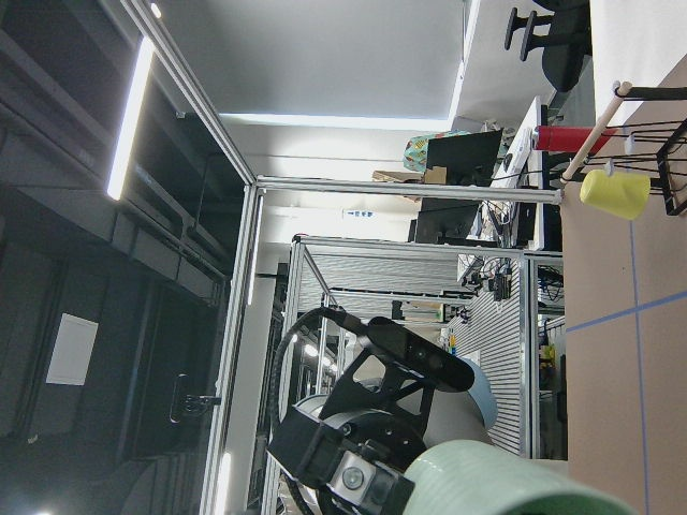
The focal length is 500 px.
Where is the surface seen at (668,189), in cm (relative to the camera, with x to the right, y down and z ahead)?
(56.3, -11.5, 85.6)

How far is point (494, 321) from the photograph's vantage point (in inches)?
93.89

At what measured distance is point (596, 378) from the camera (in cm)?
112.7

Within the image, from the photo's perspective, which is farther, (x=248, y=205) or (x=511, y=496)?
(x=248, y=205)

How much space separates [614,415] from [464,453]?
968 millimetres

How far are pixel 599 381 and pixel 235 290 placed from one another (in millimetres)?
984

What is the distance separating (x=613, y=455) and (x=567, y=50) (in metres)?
2.227

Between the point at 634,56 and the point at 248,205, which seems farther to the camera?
the point at 248,205

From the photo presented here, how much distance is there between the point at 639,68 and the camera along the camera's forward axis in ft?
3.918

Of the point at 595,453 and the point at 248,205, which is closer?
the point at 595,453

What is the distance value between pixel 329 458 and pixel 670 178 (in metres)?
0.865

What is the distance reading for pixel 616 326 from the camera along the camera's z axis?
1035 mm

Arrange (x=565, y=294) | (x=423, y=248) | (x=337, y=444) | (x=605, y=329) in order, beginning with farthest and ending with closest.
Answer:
1. (x=423, y=248)
2. (x=565, y=294)
3. (x=605, y=329)
4. (x=337, y=444)

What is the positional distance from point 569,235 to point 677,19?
54.8cm

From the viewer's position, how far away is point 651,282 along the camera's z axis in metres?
0.907

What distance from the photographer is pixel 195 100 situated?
3.413 ft

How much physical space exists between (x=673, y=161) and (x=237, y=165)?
0.987 meters

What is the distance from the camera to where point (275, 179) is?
1.494 m

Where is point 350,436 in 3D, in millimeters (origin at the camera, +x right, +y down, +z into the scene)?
(4, 118, 324)

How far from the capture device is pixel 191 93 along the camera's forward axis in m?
1.020

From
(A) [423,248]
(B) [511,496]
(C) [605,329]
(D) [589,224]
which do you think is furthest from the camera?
(A) [423,248]

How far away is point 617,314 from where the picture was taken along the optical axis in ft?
3.387

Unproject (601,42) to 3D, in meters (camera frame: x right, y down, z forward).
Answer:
(0.738, -0.611, 1.413)
